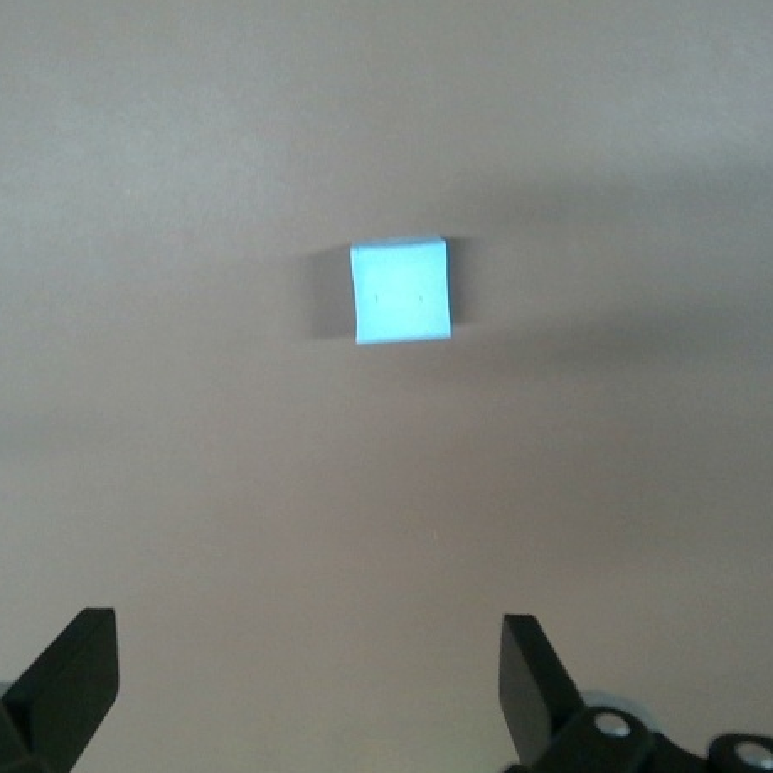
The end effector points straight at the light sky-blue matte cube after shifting 4.1 cm right and 12.1 cm up.
